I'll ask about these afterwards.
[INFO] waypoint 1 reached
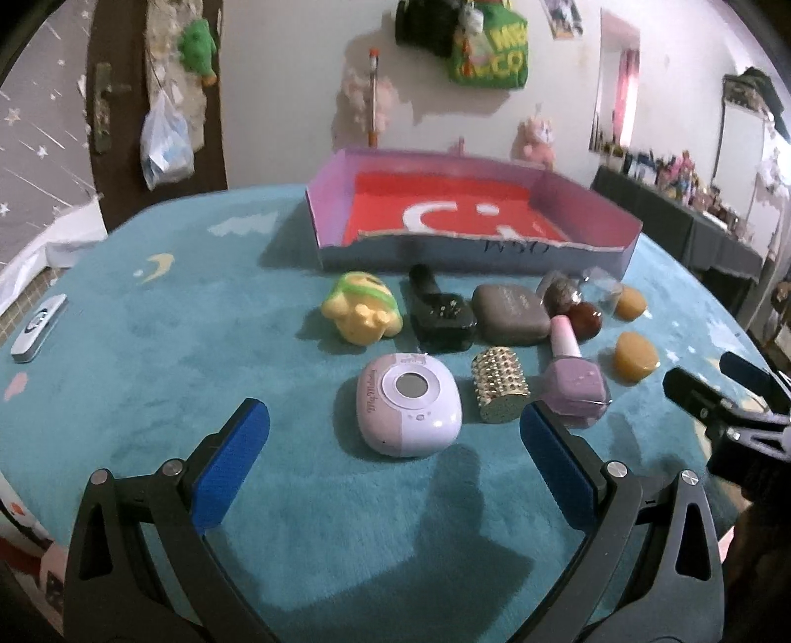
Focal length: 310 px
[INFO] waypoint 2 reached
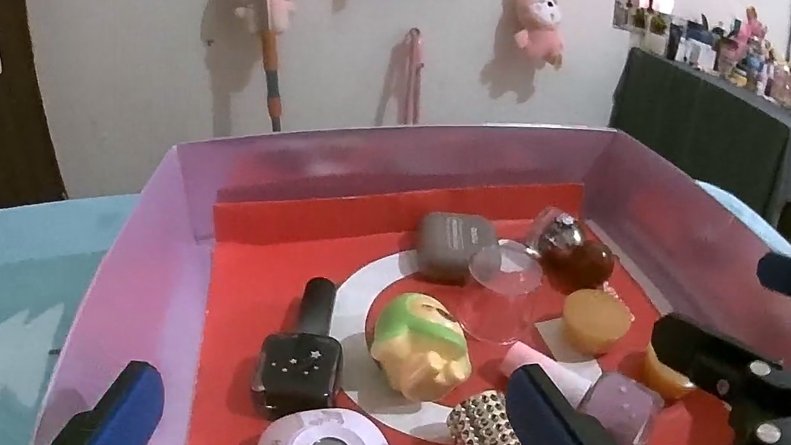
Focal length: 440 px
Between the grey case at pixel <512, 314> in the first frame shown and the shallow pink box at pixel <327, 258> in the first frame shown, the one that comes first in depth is the grey case.
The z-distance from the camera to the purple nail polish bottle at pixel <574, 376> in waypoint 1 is 13.7 cm.
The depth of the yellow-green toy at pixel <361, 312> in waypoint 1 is 15.6 cm.
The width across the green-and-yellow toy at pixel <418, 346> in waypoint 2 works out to 3.7 cm.
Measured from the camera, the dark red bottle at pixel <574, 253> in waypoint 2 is 22.8 cm away.
